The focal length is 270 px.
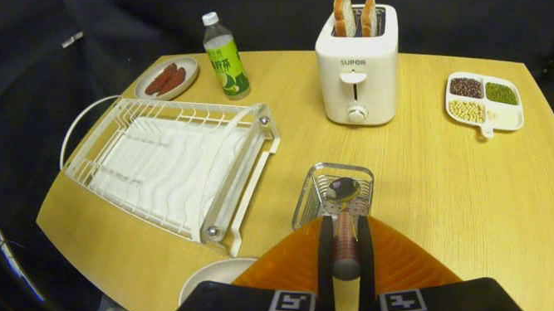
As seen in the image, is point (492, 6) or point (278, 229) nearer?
point (278, 229)

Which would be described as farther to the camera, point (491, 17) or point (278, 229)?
point (491, 17)

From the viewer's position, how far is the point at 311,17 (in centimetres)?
60.9

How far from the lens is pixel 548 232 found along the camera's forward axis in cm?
21.1

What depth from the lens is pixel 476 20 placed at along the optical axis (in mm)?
469

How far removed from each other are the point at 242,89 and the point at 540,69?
907mm

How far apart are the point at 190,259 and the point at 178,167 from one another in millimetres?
188

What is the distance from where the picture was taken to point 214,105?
44.1 cm

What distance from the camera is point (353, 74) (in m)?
0.344

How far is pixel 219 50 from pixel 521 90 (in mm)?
614

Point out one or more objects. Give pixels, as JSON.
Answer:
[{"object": "basket", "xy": [319, 187]}]

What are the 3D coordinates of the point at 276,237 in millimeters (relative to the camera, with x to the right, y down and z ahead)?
(-6, 125, 350)

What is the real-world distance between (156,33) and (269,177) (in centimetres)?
75.9

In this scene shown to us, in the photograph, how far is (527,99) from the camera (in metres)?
0.352

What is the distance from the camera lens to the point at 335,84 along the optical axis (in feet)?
1.228

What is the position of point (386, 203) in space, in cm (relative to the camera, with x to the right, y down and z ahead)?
(13.9, 7.7, 33.4)

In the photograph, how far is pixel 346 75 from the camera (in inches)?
13.64
